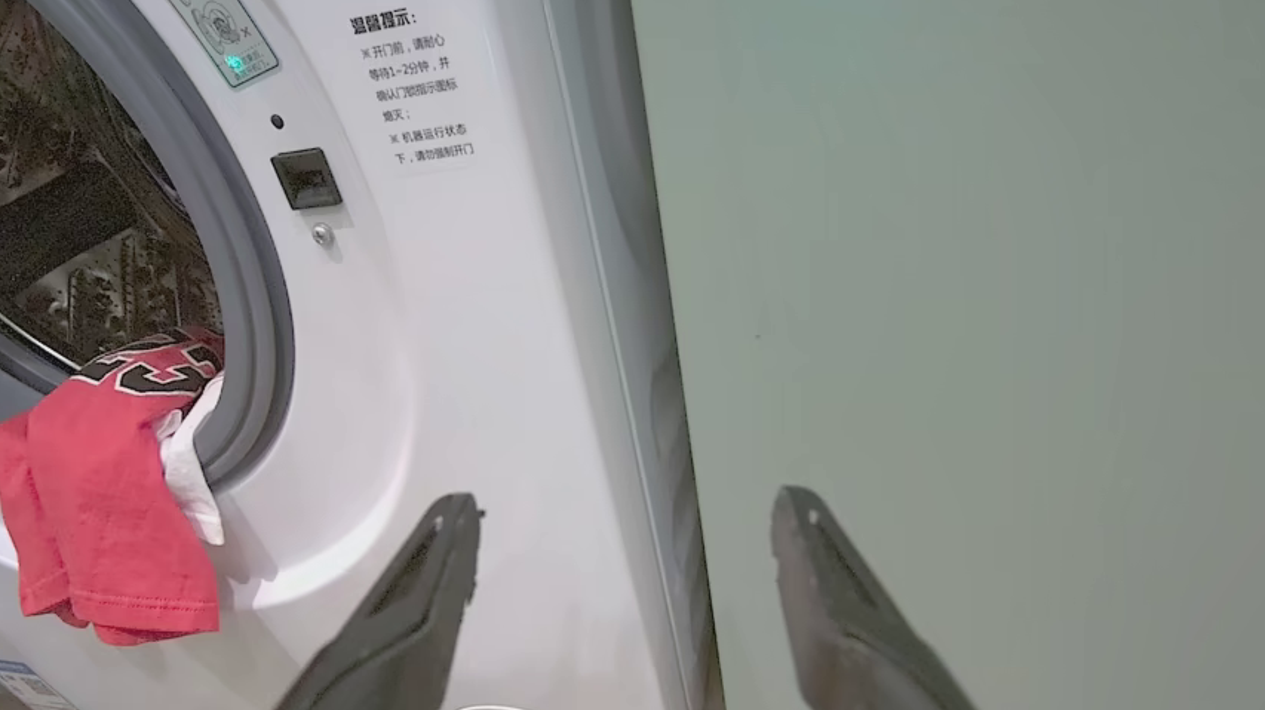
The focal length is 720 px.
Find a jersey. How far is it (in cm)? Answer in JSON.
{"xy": [107, 512], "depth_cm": 39.6}
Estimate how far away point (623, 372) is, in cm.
30.2
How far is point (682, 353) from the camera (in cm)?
28.2
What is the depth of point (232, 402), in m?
0.363
